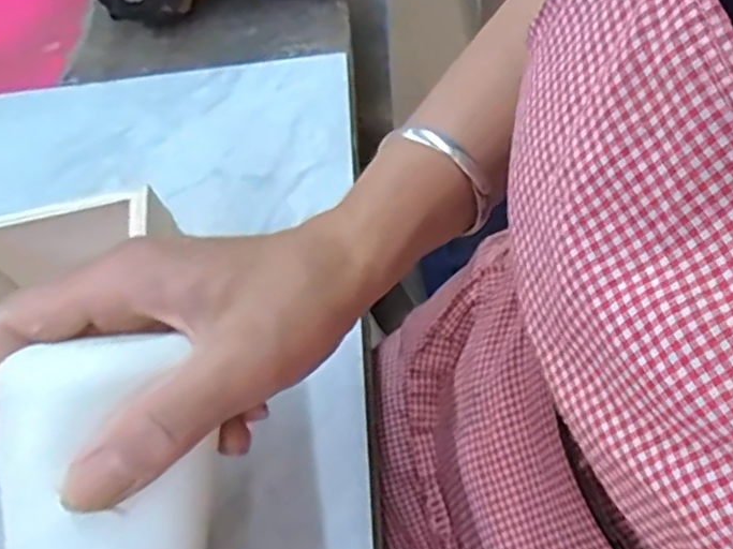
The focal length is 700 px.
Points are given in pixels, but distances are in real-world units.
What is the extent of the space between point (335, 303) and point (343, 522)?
0.451ft

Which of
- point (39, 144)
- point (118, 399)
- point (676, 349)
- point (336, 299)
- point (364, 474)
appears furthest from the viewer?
point (39, 144)

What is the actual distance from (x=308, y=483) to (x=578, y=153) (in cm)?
23.3

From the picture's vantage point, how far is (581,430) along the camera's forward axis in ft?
0.692

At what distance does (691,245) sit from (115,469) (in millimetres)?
180

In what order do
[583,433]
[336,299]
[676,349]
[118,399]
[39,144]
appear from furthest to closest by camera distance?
[39,144], [336,299], [118,399], [583,433], [676,349]

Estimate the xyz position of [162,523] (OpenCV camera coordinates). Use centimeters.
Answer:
(-6.0, 7.6, 24.9)

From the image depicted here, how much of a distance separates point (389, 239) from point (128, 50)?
39.1cm

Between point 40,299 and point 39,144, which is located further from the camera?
point 39,144

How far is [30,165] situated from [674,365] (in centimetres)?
45.5

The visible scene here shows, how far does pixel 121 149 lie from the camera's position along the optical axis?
0.505 m

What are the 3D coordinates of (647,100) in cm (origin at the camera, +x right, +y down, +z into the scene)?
(7.6, -4.7, 17.3)

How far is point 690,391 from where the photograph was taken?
16.4 cm

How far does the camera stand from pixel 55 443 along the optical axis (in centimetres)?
24.1

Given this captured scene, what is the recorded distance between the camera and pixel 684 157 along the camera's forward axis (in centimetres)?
16.6

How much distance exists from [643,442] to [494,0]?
574 millimetres

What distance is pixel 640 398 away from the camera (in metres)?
0.184

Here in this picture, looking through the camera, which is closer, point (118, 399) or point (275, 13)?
point (118, 399)

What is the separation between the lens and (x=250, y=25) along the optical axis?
56.3 centimetres

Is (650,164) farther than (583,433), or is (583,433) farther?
(583,433)

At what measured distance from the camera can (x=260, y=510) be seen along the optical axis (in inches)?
14.12

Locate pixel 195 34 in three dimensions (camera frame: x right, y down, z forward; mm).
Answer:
(-128, -189, 566)

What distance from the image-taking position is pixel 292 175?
46.5 cm
